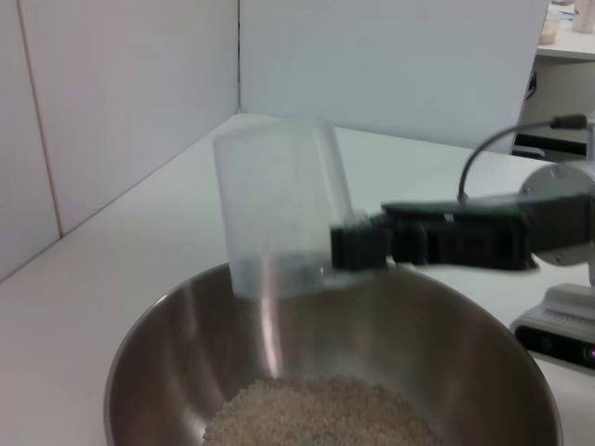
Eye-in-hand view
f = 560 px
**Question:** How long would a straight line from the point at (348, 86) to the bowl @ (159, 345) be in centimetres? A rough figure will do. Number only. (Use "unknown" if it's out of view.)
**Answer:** 55

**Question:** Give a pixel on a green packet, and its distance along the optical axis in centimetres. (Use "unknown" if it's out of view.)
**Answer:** unknown

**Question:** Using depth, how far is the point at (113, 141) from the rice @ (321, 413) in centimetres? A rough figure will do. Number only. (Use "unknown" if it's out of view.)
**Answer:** 36

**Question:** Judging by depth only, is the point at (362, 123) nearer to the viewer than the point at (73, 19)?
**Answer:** no

